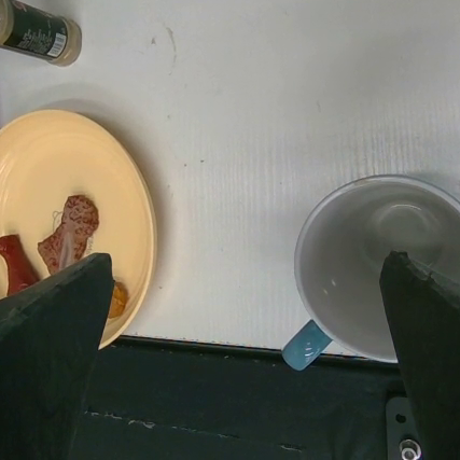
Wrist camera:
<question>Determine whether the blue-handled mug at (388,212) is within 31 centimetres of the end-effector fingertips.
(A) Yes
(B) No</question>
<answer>(A) Yes</answer>
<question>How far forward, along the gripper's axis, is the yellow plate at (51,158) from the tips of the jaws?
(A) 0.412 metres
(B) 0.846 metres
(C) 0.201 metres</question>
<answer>(C) 0.201 metres</answer>
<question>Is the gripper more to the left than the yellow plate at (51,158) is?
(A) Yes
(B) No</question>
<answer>(B) No</answer>
